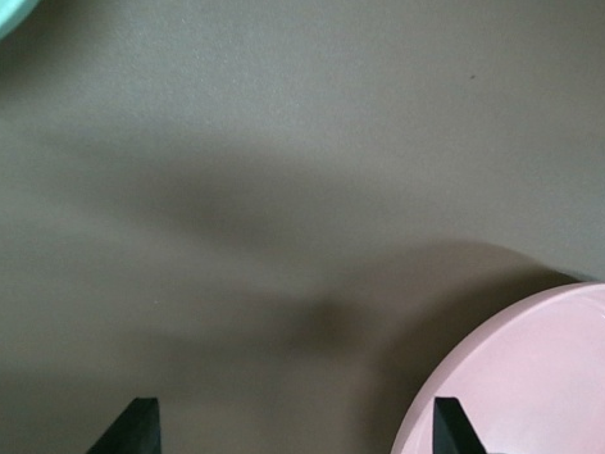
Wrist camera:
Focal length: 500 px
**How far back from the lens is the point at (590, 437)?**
I'd estimate 12 in.

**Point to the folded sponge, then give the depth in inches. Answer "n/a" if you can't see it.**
n/a

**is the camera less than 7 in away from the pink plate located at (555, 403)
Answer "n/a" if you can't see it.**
no

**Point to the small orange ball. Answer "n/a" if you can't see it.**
n/a

